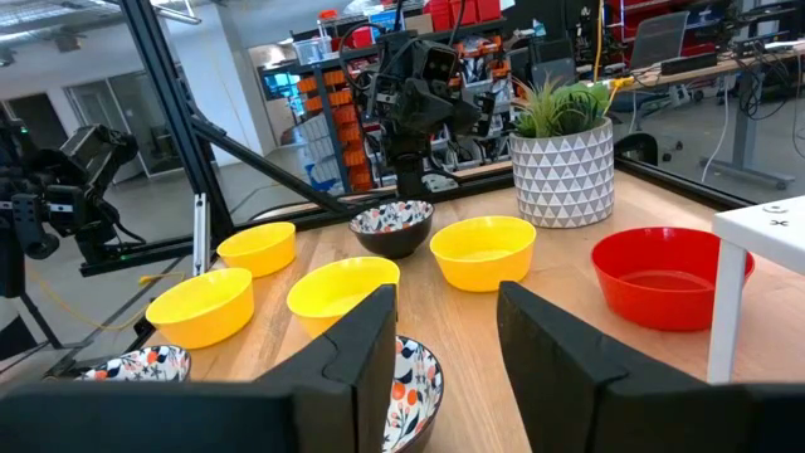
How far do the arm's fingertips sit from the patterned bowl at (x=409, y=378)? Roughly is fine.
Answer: 21 centimetres
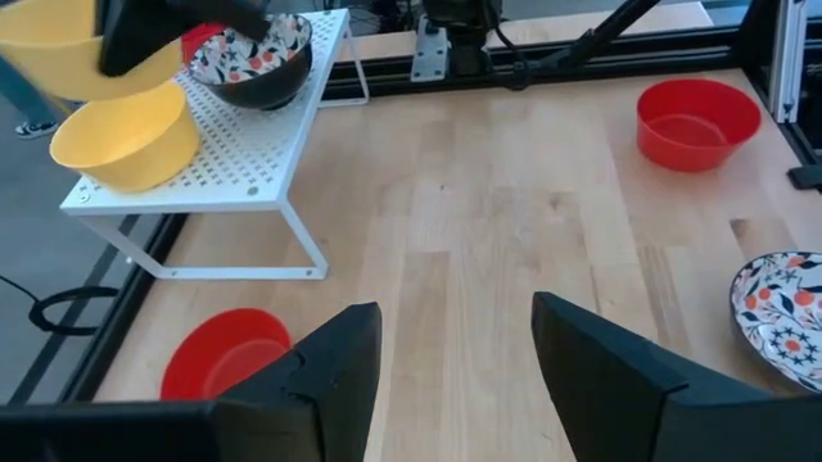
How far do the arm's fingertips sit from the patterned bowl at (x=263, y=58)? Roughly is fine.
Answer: 39 centimetres
